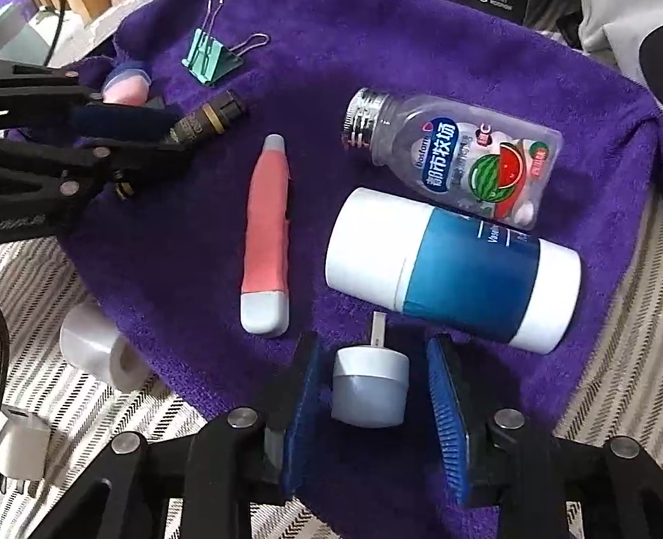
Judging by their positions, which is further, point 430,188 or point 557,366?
point 430,188

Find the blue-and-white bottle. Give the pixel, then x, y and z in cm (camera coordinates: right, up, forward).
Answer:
(453, 270), at (3.4, 0.0, 10.5)

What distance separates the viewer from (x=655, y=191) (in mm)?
141

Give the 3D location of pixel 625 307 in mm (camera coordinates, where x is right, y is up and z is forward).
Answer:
(118, -17, 125)

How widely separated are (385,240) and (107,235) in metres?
0.138

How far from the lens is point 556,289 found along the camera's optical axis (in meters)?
0.096

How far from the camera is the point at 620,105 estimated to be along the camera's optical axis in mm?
127

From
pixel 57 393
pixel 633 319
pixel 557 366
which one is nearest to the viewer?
pixel 557 366

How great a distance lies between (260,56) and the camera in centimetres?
21.1

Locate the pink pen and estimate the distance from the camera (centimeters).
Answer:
(265,232), 14.5 centimeters

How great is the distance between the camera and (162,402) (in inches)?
5.54

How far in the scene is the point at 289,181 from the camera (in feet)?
0.550

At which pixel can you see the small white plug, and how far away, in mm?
(371, 384), 107 mm

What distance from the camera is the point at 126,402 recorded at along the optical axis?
5.62 inches

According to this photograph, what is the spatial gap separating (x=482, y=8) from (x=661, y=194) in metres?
0.170

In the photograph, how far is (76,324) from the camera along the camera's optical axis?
129mm

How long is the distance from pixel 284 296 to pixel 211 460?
0.075 meters

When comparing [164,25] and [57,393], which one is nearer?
[57,393]

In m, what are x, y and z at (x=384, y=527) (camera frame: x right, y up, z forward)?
(0.014, -0.079, 0.100)

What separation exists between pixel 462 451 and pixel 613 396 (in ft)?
0.292
